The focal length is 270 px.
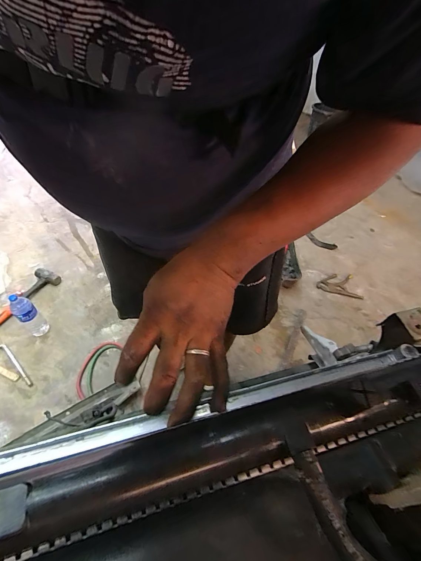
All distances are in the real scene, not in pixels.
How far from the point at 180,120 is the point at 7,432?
1.151 m

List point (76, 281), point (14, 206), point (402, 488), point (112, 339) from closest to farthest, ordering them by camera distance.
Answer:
point (402, 488) → point (112, 339) → point (76, 281) → point (14, 206)

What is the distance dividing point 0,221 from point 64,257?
0.508m

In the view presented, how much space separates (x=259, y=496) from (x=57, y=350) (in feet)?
3.712

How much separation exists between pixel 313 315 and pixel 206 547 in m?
1.241

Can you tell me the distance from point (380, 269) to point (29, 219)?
204.5cm

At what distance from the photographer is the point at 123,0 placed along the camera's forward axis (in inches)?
5.30

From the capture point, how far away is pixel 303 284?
1.412 metres

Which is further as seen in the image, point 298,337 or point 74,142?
point 298,337

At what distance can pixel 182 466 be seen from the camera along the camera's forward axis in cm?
18.3

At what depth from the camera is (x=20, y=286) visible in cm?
129.0

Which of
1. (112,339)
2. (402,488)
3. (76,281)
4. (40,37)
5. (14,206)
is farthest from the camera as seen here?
(14,206)

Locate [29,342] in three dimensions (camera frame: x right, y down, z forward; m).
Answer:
(-0.753, 0.256, 1.127)

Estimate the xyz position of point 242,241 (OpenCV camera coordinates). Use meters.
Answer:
(0.033, -0.040, 0.277)

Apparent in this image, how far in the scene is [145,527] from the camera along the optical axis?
181mm

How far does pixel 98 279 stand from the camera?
4.471 ft

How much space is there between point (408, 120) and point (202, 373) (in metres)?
0.276

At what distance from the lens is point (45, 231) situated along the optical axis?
1.570m

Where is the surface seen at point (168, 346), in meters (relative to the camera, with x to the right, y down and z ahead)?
(-0.038, 0.059, 0.244)

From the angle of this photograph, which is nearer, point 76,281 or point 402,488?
point 402,488

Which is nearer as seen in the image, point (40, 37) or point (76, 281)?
point (40, 37)

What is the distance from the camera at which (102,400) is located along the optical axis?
0.971m

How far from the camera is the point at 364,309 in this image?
4.532 ft
